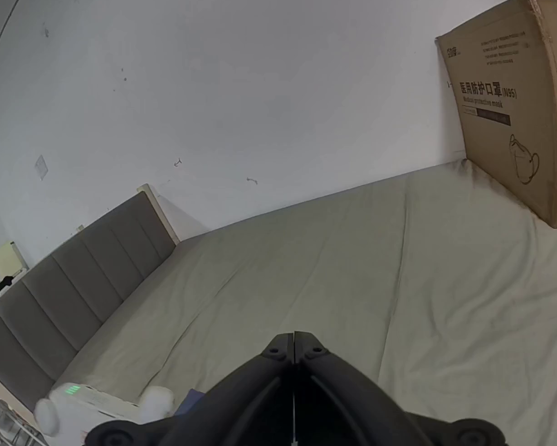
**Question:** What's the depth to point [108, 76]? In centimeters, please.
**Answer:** Its depth is about 106.2 cm.

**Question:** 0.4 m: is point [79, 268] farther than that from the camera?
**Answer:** Yes.

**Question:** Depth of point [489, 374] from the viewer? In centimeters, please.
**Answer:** 22.3 cm, roughly.

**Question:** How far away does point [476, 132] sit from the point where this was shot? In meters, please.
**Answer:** Somewhere near 0.686 m.

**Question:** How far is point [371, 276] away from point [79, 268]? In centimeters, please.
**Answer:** roughly 105.5 cm

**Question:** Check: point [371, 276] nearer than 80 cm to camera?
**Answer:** Yes.

